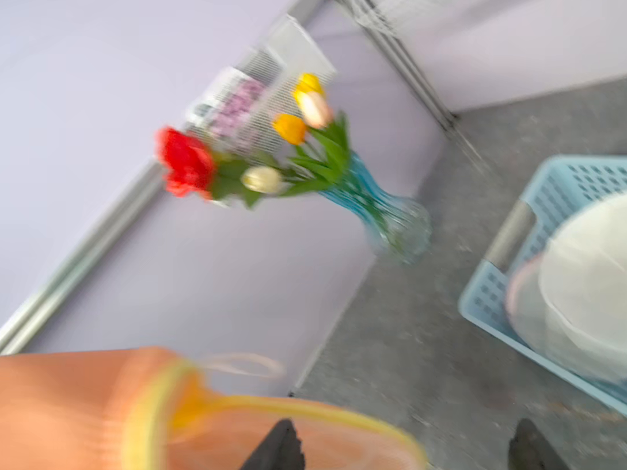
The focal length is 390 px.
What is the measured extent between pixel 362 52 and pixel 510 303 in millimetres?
602

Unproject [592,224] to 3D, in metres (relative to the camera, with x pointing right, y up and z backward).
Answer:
(0.288, 0.009, -0.349)

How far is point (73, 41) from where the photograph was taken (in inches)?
25.22

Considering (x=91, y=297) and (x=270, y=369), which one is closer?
(x=91, y=297)

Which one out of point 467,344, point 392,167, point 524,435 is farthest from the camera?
point 392,167

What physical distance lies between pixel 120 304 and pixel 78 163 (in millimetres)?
206

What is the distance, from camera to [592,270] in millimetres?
337

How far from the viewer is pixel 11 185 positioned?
0.63 m

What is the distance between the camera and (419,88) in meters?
0.84

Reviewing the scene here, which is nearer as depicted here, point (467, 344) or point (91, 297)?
point (467, 344)

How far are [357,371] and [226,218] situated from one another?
33.1cm

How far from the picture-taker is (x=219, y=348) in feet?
2.42

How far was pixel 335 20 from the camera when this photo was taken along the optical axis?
77.6cm

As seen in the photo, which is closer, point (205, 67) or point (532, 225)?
point (532, 225)

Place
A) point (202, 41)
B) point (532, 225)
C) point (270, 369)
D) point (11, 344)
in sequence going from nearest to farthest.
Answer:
point (532, 225)
point (11, 344)
point (202, 41)
point (270, 369)

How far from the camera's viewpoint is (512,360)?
406mm

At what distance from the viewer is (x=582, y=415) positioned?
31.8 centimetres

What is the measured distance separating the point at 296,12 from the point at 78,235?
49.2cm

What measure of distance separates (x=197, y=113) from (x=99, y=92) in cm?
13.2

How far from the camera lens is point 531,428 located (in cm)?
8.4

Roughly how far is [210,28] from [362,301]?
1.673 ft

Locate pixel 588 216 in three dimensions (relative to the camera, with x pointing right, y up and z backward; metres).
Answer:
(0.289, 0.018, -0.356)

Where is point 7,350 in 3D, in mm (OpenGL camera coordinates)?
(-401, -145, -639)
